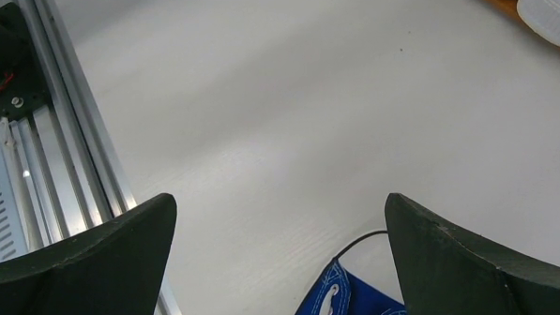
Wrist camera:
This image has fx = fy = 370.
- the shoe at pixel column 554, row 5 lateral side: right
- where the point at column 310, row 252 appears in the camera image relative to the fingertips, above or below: below
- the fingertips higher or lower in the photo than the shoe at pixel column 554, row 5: lower
